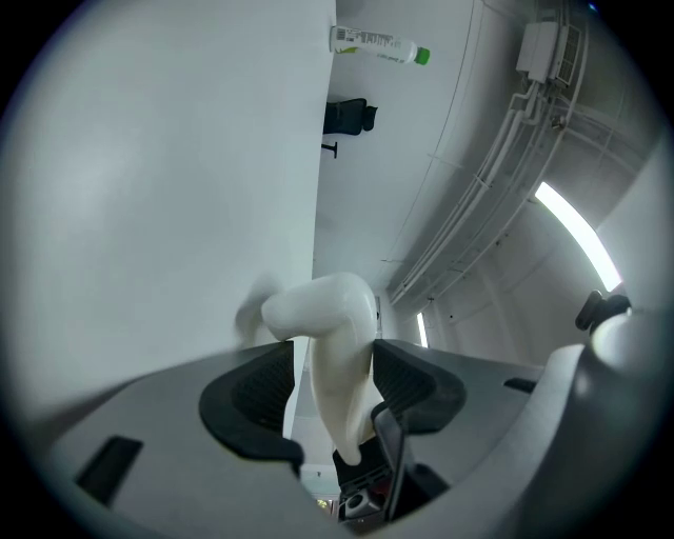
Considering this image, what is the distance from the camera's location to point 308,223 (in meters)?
0.333

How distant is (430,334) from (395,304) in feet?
4.520

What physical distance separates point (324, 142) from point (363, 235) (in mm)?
1876

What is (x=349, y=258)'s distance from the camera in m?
3.849

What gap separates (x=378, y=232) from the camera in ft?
10.302

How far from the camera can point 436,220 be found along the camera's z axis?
279.3 cm

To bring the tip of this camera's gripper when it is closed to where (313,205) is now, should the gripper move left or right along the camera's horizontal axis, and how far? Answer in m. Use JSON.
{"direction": "left", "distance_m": 0.062}

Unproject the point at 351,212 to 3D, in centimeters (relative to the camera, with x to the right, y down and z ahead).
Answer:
(27.4, -102.6, 278.2)

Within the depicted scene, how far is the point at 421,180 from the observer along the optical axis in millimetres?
2178

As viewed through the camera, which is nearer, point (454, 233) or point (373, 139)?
point (373, 139)

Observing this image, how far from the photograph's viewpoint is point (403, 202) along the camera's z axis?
2548mm

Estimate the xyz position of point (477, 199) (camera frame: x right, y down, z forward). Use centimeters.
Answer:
(201.9, -98.9, 171.8)

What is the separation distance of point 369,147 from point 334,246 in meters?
2.115

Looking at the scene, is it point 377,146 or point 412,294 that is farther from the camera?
point 412,294

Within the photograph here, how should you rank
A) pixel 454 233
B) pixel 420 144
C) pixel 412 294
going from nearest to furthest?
pixel 420 144 < pixel 454 233 < pixel 412 294

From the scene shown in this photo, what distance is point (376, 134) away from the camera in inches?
67.01

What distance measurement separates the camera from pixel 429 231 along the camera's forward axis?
302.6 centimetres

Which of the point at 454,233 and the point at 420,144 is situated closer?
the point at 420,144

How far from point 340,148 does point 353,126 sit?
387 millimetres

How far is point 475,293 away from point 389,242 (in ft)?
7.107

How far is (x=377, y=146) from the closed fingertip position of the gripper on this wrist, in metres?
2.517

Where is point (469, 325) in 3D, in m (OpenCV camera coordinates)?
(2.842, 1.228, 2.707)

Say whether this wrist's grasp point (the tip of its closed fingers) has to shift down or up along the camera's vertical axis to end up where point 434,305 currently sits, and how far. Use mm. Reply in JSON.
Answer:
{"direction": "down", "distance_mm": 883}

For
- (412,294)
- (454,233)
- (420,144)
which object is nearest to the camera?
(420,144)

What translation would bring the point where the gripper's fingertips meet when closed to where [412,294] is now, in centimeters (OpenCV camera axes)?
(234.2, 74.2, 449.0)

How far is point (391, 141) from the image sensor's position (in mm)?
1760

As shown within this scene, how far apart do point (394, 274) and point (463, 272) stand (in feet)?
7.175
